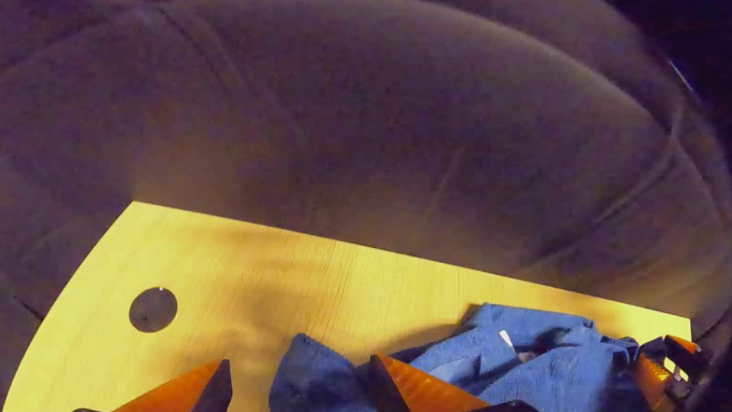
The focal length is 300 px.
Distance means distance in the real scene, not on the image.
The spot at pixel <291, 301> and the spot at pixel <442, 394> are 203 mm apart.
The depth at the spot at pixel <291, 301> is 268 mm.
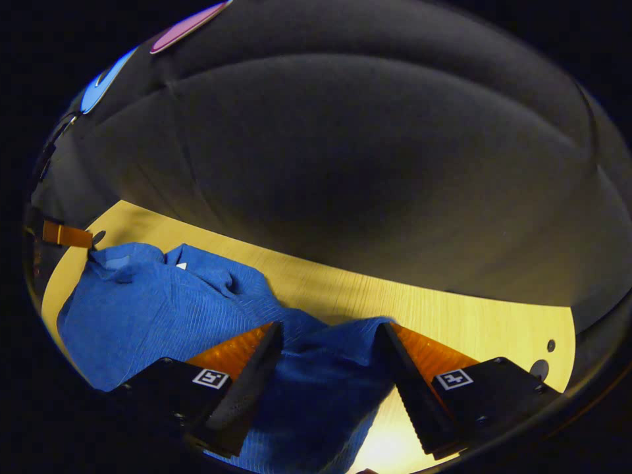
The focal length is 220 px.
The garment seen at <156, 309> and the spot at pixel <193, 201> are 179 mm apart.
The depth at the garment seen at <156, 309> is 180 mm.
